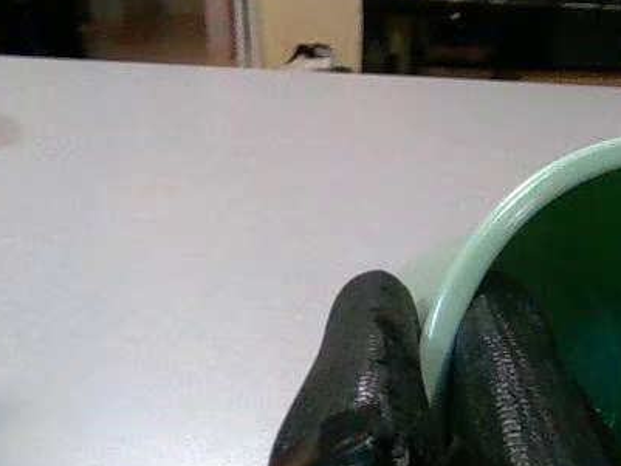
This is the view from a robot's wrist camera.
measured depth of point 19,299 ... 32.9 centimeters.
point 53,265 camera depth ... 36.0 centimeters.
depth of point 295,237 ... 38.7 centimeters.
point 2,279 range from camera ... 34.7 centimeters.
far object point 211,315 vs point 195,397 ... Point 211,315.
